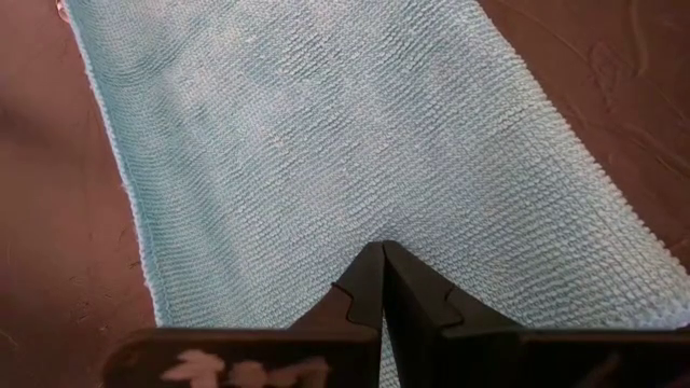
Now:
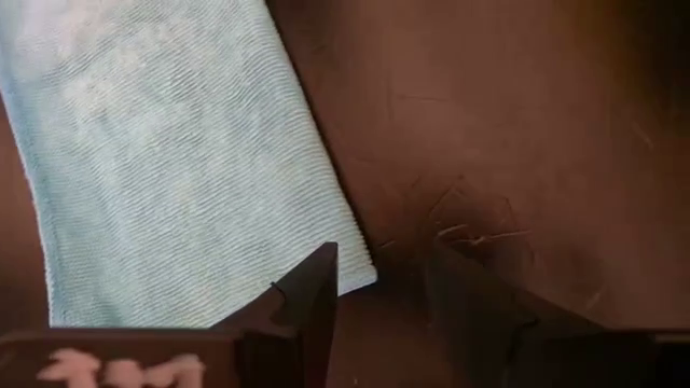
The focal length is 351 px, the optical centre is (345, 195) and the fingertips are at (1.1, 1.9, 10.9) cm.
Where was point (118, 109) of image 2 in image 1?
[219, 102]
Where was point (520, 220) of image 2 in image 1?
out of view
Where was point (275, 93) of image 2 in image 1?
[463, 38]
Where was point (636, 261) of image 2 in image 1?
out of view
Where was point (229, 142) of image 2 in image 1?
[388, 121]
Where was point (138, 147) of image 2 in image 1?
[251, 146]
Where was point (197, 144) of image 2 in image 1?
[338, 131]
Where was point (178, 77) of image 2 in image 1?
[299, 46]
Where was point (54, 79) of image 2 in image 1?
[136, 77]
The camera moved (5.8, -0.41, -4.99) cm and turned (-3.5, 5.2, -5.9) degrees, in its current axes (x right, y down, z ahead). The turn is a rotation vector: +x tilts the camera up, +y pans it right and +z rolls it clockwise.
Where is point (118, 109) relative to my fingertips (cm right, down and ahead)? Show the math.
In image 1: (219, 102)
Lens distortion: small
Corrected for the turn = (219, 102) rotated by (3.5, -5.2, 5.9) degrees = (191, 60)
Parallax in x = 191 - 118 = 73 px
Pixels from centre = 191 - 345 = -154 px
Depth = (focal length * move right - pixels from centre * move ahead) / parallax = (351 * 5.8 - (-154) * (-4.99)) / 73 = (2035.8 - 768.46) / 73 = 1267.34 / 73 = 17.4 cm
Right of the camera ~ -11.4 cm
Down from the camera ~ -4.3 cm
From the fingertips = (right, down, depth) - fingertips = (-11.4, -4.3, 17.4) - (1.1, 1.9, 10.9) = (-12.5, -6.2, 6.5) cm
Between the fingers? no
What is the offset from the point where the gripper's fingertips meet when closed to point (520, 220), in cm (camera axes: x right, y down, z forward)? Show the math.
In image 1: out of view, so can't triangulate
Depth by eye ~ 13.0 cm
Right of the camera = (x - centre x) * depth / focal length = (520 - 345) * 13.0 / 351 = 6.5 cm
Down from the camera = (y - centre y) * depth / focal length = (220 - 195) * 13.0 / 351 = 0.9 cm
From the fingertips = (right, down, depth) - fingertips = (6.5, 0.9, 13.0) - (1.1, 1.9, 10.9) = (5.4, -1.0, 2.1) cm
Between the fingers? no
